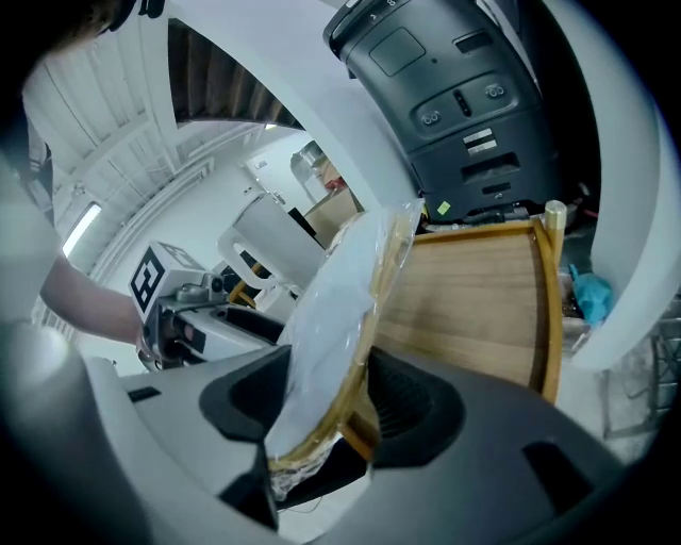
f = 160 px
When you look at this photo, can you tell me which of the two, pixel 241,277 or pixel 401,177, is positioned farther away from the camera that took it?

pixel 401,177

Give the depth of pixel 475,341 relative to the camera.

0.113 m

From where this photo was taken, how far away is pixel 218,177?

2.488 m

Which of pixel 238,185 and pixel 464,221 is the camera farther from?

pixel 238,185

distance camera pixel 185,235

2.268 m

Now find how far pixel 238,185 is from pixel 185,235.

1.392 m

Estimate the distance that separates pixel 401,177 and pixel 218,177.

3.407 m

